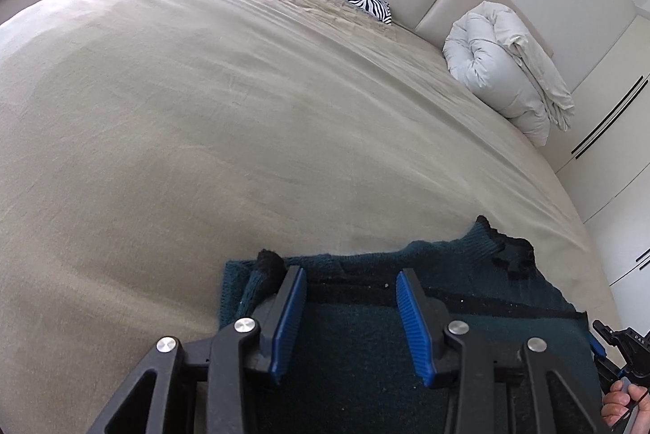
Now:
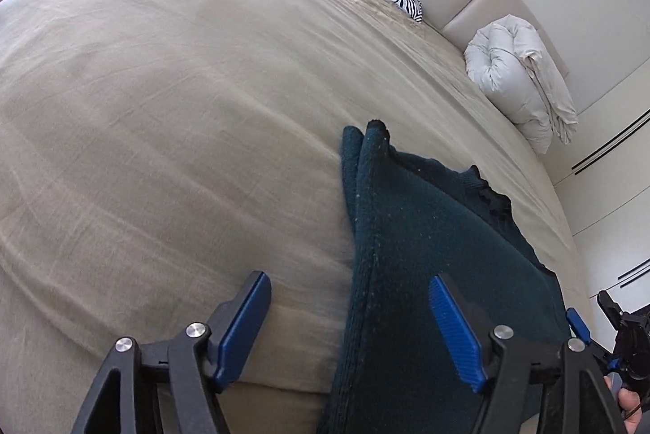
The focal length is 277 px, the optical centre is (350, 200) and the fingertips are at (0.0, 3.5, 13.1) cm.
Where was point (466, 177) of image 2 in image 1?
[473, 244]
